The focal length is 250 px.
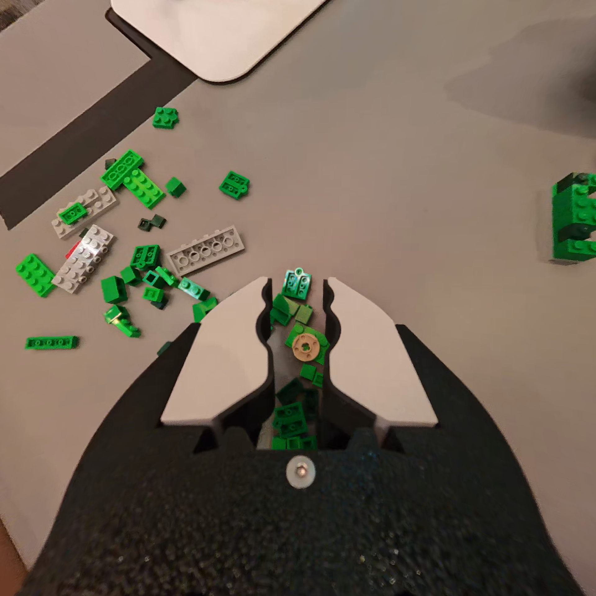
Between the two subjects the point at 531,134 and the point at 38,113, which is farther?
the point at 38,113

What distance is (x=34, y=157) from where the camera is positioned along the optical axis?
0.200 metres

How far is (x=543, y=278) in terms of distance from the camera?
0.149 meters

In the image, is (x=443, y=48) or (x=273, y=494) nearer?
(x=273, y=494)

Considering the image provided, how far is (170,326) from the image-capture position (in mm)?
163

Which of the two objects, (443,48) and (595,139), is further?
(443,48)

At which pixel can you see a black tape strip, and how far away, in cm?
(80, 135), 20.1 cm

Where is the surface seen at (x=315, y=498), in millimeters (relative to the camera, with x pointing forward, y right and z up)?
(46, 3, -37)

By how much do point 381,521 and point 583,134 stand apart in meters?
0.258

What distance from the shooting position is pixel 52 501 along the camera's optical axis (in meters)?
0.147

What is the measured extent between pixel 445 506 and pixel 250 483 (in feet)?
0.118

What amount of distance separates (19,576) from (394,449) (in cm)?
22.3

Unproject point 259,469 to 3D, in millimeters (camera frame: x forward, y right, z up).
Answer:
(50, -8, -34)

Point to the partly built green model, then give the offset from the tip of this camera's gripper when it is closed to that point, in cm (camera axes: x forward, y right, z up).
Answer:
[574,222], offset (-0.5, 15.3, 3.3)

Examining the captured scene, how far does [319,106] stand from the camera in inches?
7.40

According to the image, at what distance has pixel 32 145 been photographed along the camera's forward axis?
20.3 centimetres

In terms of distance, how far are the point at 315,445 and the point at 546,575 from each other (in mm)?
108

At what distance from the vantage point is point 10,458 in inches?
6.04

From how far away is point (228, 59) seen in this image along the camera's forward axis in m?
0.199
